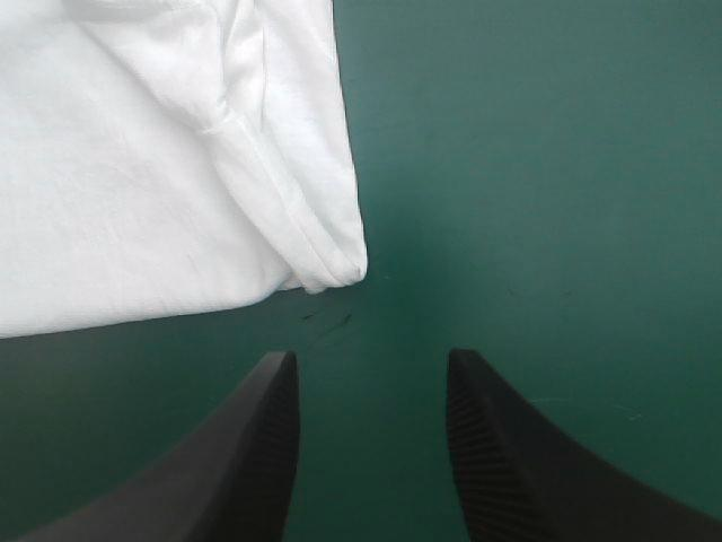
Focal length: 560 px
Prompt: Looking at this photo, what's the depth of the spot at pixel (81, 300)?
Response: Depth: 25.8 cm.

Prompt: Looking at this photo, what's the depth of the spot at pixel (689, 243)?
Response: Depth: 25.6 cm.

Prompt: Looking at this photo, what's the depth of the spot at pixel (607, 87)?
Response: Depth: 25.2 cm.

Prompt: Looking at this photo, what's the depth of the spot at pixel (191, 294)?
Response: Depth: 26.1 cm.

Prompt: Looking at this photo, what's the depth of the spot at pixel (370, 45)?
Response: Depth: 25.4 cm.

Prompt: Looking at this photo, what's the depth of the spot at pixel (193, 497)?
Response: Depth: 6.9 cm.

